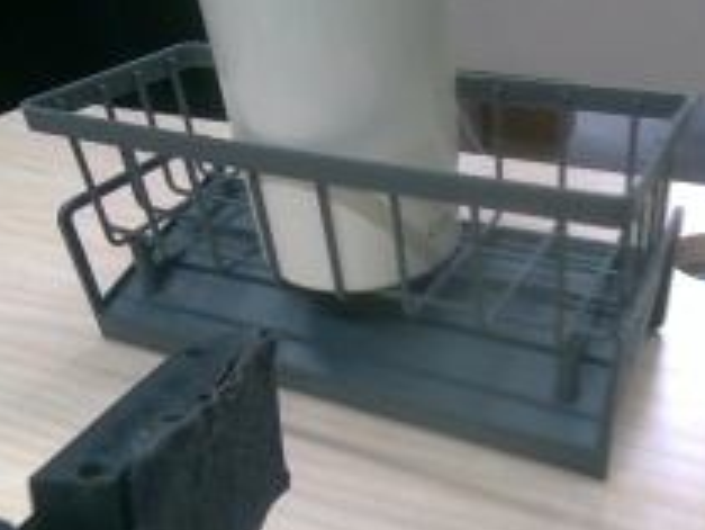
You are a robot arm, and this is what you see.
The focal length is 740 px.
Q: Where along the depth axis is pixel (251, 248), counting from the camera?
A: Pixel (251, 248) sits about 13.8 inches away.
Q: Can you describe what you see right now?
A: A dark grey wire rack with a tray beneath it stands on a light wood-grain surface, holding a pale cylindrical container, with a dark gripper finger in the lower left.
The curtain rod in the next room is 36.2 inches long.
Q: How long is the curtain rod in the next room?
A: 36.2 inches
Q: Identify the one closer to the camera: the basket at (575, 400) or pixel (217, 234).
A: I'd say the basket at (575, 400).
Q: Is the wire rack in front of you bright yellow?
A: No, the wire rack is dark grey.
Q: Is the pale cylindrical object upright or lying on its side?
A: Upright
